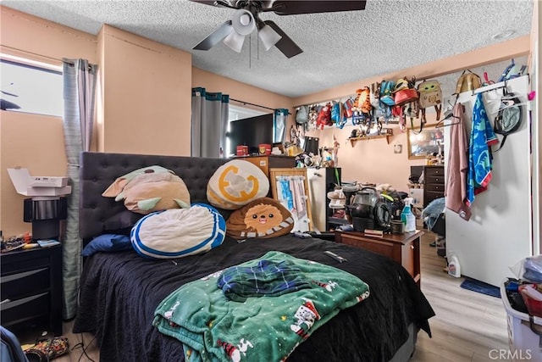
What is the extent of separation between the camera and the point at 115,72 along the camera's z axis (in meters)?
2.49

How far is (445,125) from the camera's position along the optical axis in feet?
9.66

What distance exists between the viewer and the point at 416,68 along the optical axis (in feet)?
11.1

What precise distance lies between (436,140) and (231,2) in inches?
212

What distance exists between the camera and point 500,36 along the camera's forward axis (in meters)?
2.67

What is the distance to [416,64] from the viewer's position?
3.35m

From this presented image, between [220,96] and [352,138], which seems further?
[352,138]

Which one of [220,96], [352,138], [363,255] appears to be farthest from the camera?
[352,138]

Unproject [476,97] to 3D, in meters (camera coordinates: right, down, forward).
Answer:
(2.21, -0.89, 2.69)

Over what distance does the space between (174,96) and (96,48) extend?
2.75ft

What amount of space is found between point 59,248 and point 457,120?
3993 mm

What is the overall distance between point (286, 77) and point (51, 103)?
284 centimetres

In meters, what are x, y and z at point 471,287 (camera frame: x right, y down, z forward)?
(2.08, 1.11, 2.60)

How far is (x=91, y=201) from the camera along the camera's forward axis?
1.90 meters

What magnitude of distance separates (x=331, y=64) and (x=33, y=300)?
3814 mm

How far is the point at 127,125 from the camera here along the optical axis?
257 cm

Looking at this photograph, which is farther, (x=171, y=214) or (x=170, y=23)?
(x=170, y=23)

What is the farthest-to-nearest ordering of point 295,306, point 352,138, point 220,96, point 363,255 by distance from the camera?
point 352,138
point 220,96
point 363,255
point 295,306

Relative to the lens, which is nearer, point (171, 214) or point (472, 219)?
point (171, 214)

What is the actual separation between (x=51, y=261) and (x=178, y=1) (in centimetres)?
233

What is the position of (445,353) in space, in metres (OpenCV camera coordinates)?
(1.16, 1.14, 1.66)

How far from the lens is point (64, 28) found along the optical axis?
2406 millimetres

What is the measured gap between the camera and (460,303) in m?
2.29
